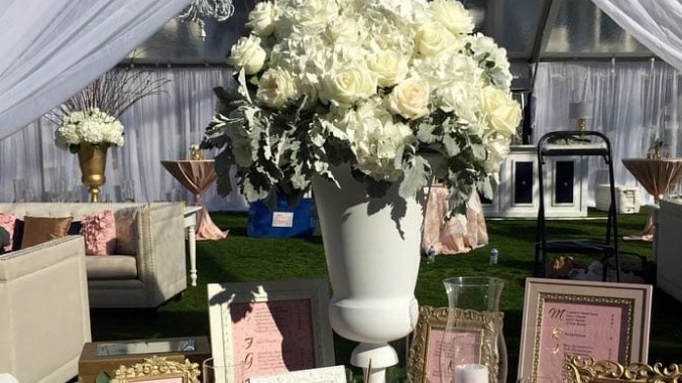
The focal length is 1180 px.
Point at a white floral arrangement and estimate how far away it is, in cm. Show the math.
Location: (365, 94)
Edge pixels: (217, 91), (520, 106)
Size in pixels = √((520 − 217)² + (106 − 91)²) = 303 px
True size ≈ 57.0 cm
Distance = focal length × true size ÷ size in pixels = 1180 × 57.0 ÷ 303 = 222.0 cm
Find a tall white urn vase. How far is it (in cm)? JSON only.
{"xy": [373, 291], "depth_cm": 235.6}
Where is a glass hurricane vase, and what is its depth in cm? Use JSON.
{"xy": [473, 363], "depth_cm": 230.6}
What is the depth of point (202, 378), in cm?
236.2
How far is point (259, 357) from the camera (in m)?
2.400
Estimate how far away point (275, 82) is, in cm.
221.0
